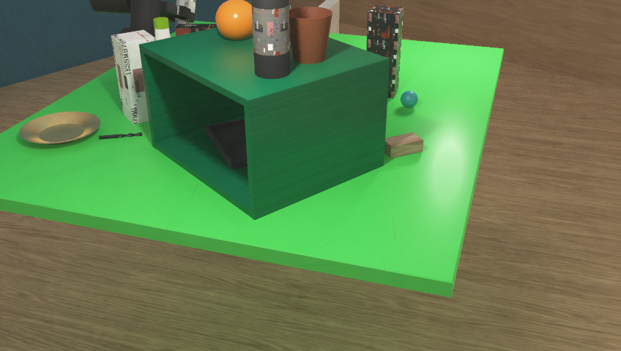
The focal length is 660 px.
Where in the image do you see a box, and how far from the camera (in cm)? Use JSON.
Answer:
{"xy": [131, 74], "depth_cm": 140.2}

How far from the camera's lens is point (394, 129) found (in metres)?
1.425

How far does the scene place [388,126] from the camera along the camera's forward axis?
56.62 inches

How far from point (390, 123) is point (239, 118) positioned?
0.333 metres

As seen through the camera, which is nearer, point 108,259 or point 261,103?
point 261,103

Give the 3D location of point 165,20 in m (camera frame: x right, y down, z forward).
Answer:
(-0.294, -0.316, 1.345)

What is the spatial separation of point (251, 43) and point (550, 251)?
1594mm

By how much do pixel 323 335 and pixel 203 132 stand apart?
2.947 ft

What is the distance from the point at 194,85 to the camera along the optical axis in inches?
53.28

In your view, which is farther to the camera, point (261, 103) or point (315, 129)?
point (315, 129)

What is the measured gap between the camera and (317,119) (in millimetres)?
1118

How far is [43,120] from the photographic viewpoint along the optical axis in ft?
4.736

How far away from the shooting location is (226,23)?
4.050 feet

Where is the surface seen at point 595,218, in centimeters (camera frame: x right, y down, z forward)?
(111.4, 16.8, 259.3)

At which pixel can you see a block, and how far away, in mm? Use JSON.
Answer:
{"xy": [403, 145], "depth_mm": 1302}

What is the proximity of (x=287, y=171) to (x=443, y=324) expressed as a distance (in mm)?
1148

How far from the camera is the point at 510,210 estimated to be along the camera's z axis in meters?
2.643

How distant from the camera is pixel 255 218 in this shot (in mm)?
1113

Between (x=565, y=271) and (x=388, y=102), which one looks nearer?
(x=388, y=102)
